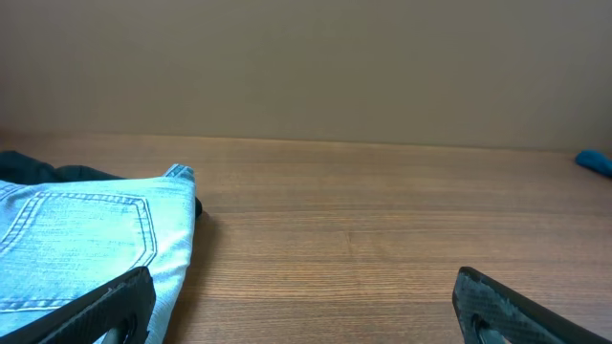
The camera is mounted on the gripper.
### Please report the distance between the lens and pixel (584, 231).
42.0 cm

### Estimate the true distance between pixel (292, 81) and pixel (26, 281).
44.3 cm

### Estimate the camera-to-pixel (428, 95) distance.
57.6 cm

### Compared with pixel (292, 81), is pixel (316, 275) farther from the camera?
no

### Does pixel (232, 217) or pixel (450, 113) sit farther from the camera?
pixel (450, 113)

